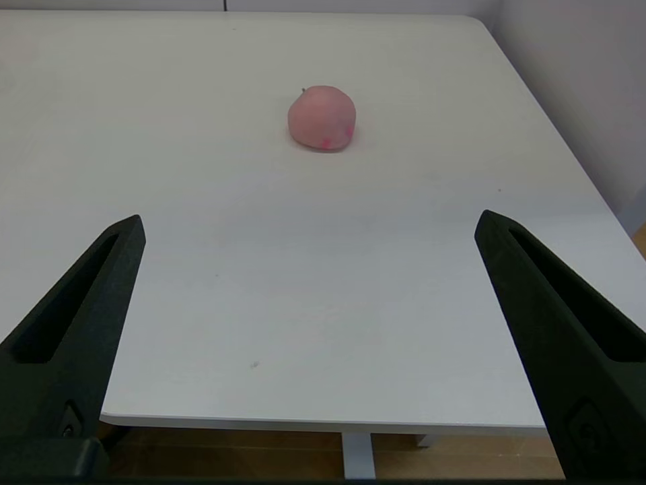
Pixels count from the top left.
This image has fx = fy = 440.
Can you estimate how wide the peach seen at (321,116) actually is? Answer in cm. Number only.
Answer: 6.4
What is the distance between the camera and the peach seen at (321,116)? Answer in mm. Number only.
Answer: 396
